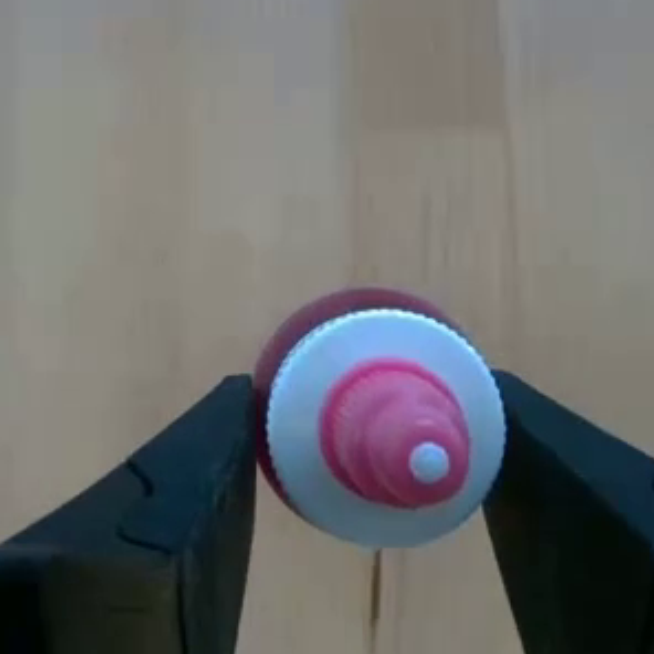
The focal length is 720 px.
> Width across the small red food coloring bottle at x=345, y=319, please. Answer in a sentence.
The width across the small red food coloring bottle at x=345, y=319 works out to 2.8 centimetres.
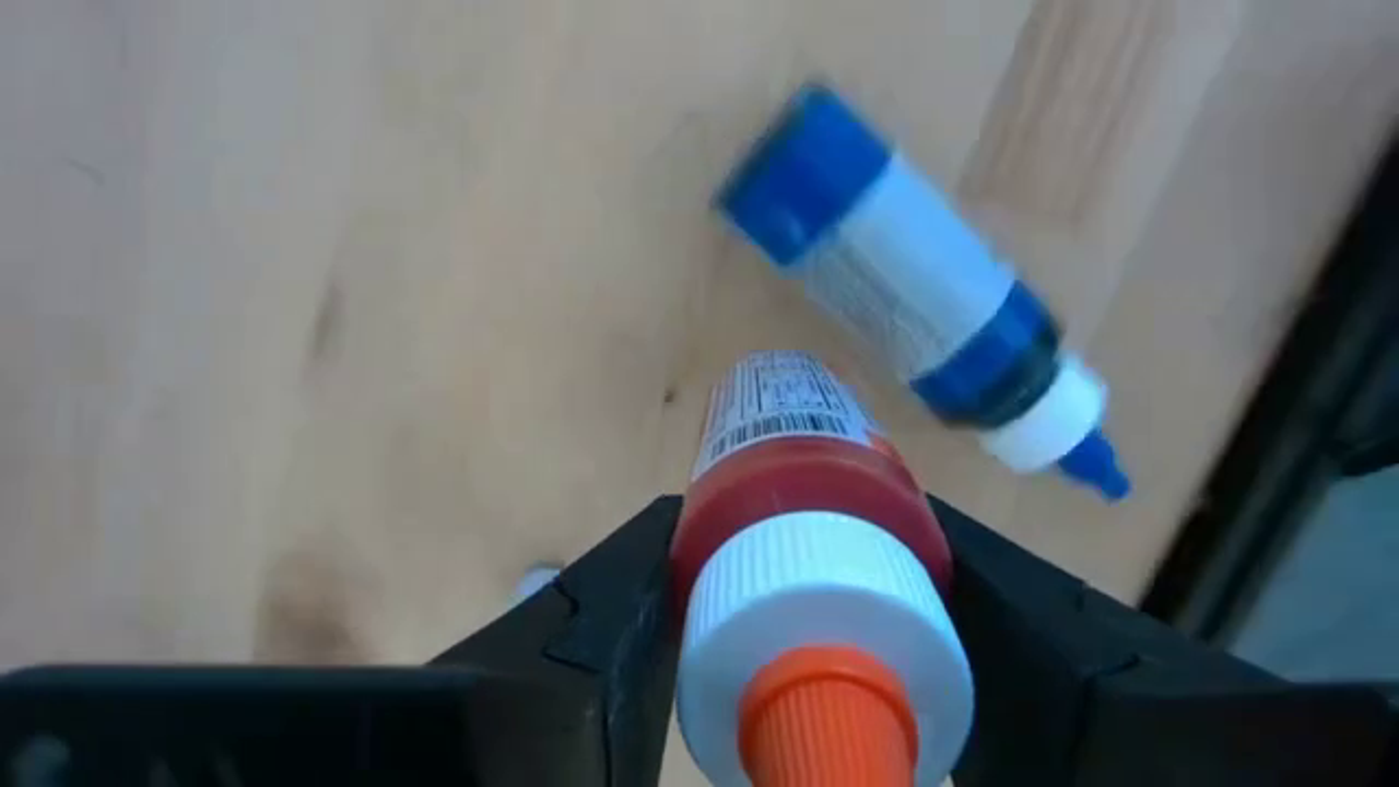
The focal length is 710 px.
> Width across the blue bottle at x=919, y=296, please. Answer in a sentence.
The width across the blue bottle at x=919, y=296 works out to 3.2 centimetres.
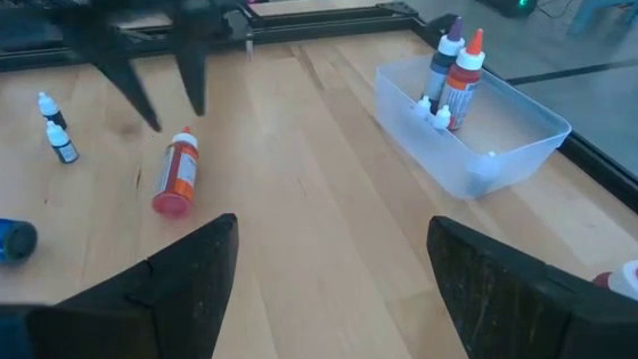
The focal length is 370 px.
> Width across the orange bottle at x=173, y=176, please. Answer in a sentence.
The width across the orange bottle at x=173, y=176 works out to 3.1 centimetres.
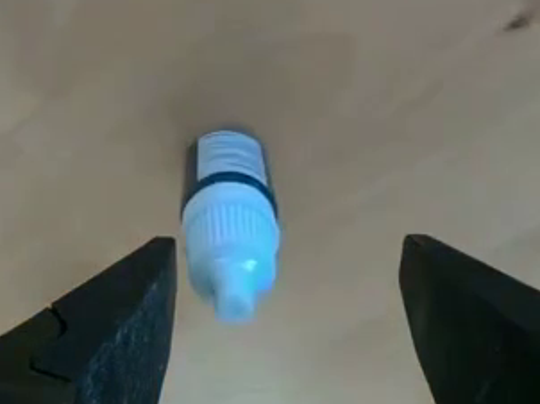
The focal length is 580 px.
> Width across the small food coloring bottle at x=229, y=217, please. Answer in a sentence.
The width across the small food coloring bottle at x=229, y=217 works out to 1.7 centimetres.
